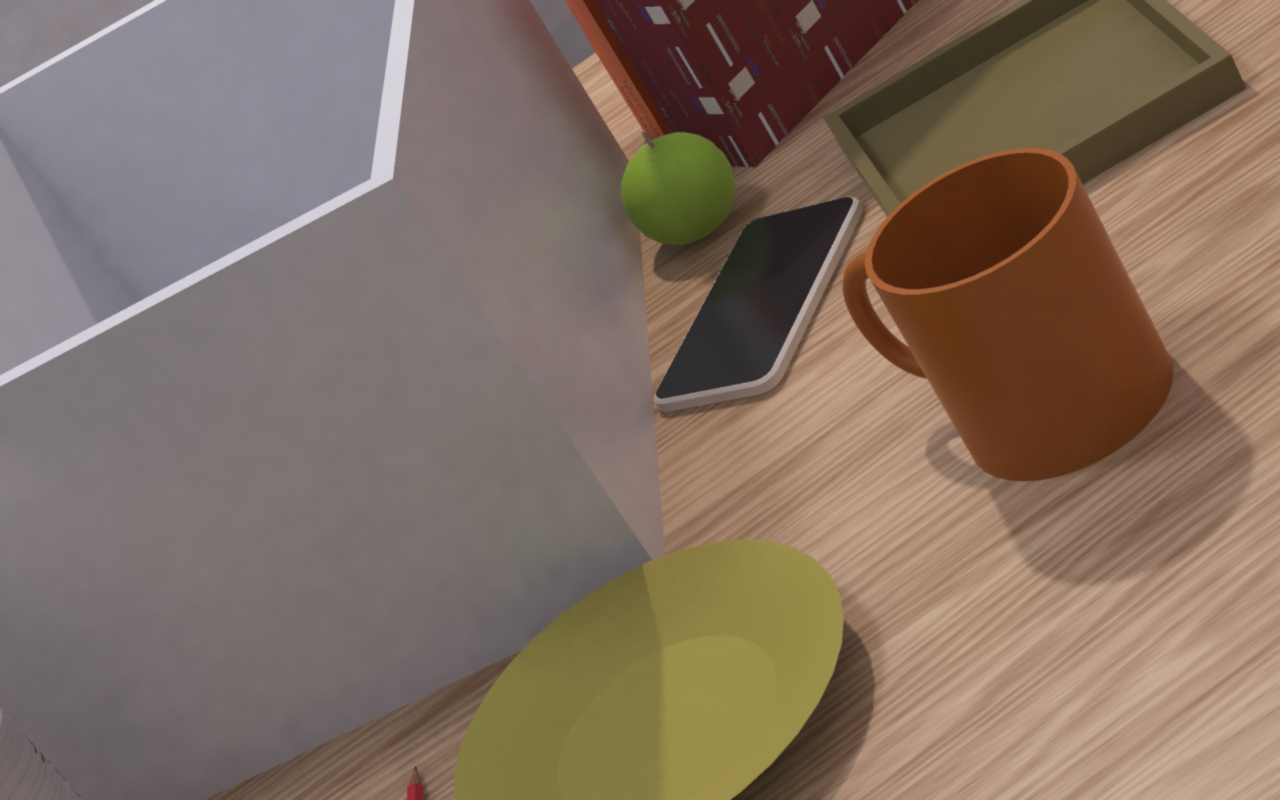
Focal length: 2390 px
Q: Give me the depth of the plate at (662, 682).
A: 95.9 cm
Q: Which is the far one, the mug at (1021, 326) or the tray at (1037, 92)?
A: The tray
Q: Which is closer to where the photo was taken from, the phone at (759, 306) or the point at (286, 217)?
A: The phone at (759, 306)
